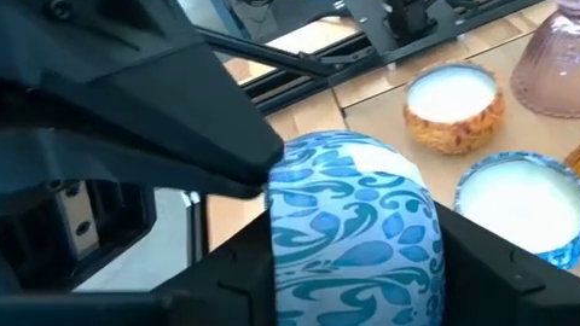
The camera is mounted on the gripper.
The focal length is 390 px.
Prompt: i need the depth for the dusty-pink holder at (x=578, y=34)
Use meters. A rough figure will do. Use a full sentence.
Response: By my estimate, the dusty-pink holder at (x=578, y=34) is 0.21 metres from the camera.

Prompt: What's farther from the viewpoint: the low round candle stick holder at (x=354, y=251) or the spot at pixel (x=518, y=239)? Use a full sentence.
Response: Given the low round candle stick holder at (x=354, y=251) and the spot at pixel (x=518, y=239), the farther one from the lens is the spot at pixel (x=518, y=239).

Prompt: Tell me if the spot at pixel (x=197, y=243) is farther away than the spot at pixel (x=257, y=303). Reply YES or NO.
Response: YES

